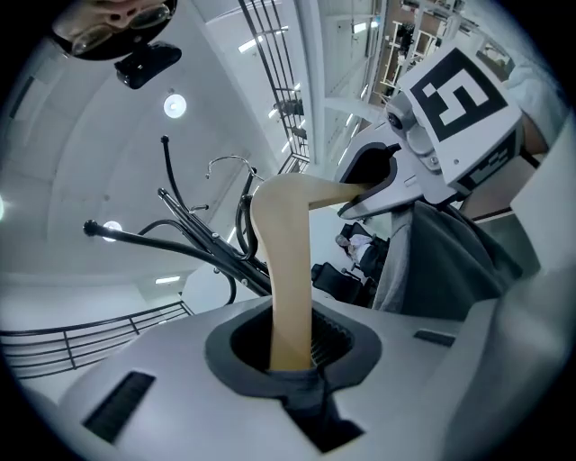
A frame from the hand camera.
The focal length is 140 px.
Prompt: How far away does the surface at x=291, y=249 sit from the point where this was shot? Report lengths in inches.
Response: ~3.9 inches

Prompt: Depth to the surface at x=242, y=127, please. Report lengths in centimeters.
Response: ~405.1 centimeters

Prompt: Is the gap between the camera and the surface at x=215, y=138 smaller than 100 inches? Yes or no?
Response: no

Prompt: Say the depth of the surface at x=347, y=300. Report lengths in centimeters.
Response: ~189.4 centimeters

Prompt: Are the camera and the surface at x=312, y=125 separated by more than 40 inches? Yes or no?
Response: yes

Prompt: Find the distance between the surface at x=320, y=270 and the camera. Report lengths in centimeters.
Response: ~236.3 centimeters

